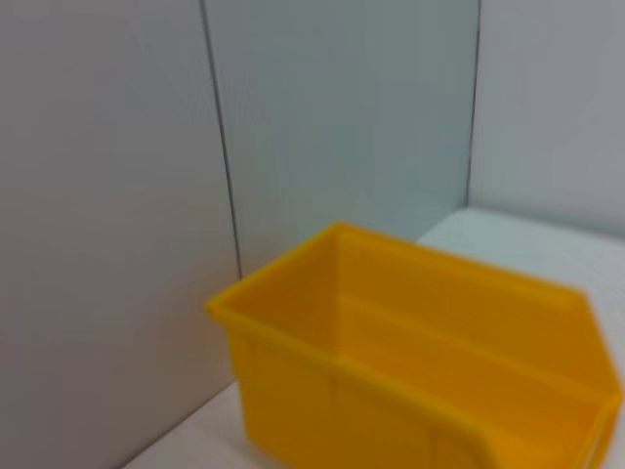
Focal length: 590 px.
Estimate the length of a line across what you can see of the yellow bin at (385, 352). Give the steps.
Physical span ≈ 22.7 cm
Edge pixels: (230, 346), (603, 346)
Apparent span = 603 - 230 = 373 px
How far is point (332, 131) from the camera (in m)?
0.51
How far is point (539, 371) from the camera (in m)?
0.39
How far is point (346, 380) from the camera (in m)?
0.32
